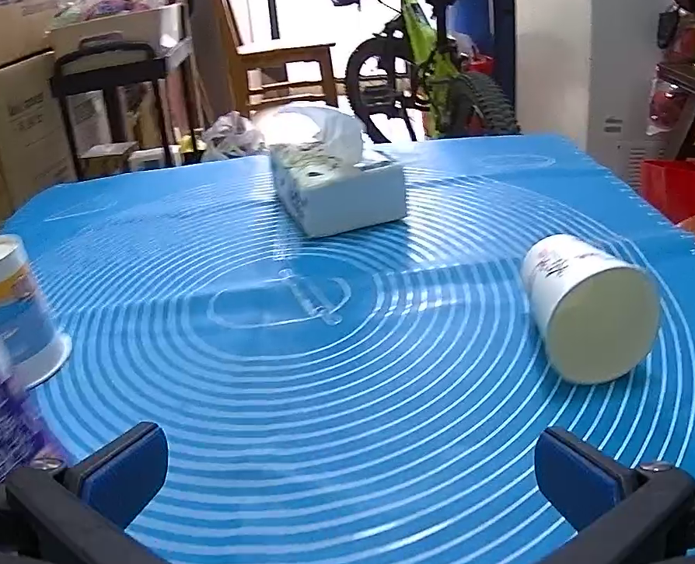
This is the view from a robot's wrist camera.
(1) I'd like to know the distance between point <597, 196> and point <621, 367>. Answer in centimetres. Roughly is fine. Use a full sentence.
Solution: Measured in 3D, the distance from point <597, 196> to point <621, 367> is 27 cm.
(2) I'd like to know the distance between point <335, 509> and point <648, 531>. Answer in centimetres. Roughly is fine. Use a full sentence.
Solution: Measured in 3D, the distance from point <335, 509> to point <648, 531> is 18 cm.
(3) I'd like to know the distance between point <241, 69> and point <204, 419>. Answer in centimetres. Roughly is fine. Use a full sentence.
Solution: Measured in 3D, the distance from point <241, 69> to point <204, 419> is 181 cm.
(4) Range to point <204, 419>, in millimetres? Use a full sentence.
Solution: The range from the camera to point <204, 419> is 292 mm.
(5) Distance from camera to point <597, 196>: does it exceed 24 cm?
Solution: yes
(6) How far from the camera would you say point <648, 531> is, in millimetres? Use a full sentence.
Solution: The camera sees point <648, 531> at a depth of 71 mm.
